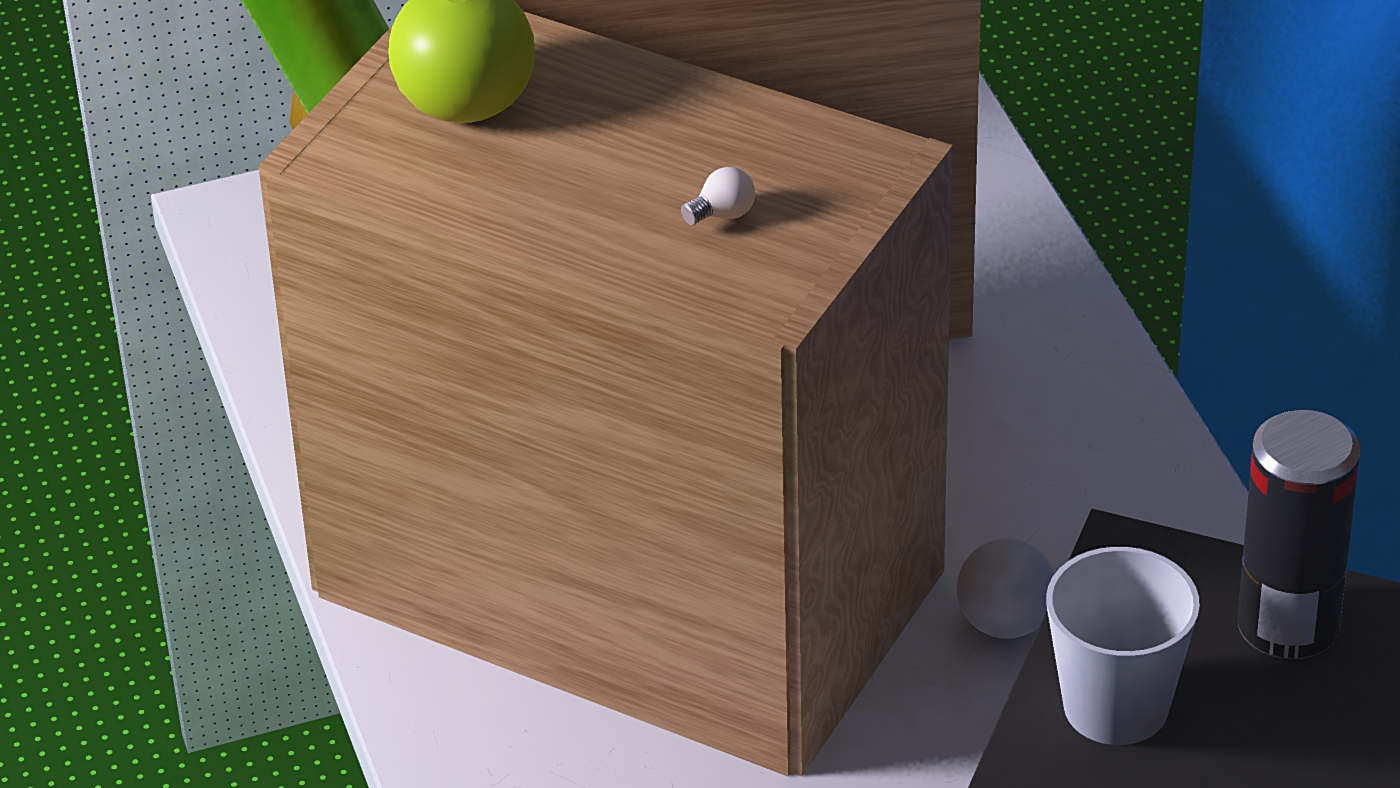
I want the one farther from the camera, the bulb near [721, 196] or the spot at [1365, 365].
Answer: Farther: the spot at [1365, 365]
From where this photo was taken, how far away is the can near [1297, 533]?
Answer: I'd estimate 208 cm.
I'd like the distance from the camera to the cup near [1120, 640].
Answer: The depth is 213 cm.
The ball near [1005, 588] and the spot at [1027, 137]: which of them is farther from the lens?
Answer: That's the spot at [1027, 137].
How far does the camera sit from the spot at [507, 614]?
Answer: Close to 232 cm.
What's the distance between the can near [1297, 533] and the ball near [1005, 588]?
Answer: Around 28 cm.
